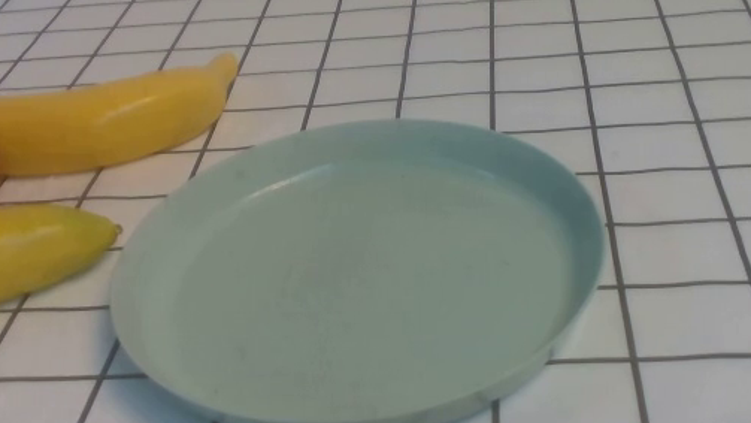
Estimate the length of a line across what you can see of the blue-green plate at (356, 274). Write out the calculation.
Actual span ≈ 18.7 cm
Edge pixels: (111, 297), (601, 266)
Span in pixels = √((601 - 111)² + (297 - 266)²) = 491 px
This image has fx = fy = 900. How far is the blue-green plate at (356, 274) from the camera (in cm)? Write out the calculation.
Distance = focal length × actual span / span in pixels = 900 × 18.7 / 491 = 34.3 cm
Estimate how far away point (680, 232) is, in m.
0.379
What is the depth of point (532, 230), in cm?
38.4
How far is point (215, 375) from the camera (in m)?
0.334
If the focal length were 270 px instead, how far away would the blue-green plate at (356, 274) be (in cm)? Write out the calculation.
Distance = focal length × actual span / span in pixels = 270 × 18.7 / 491 = 10.3 cm
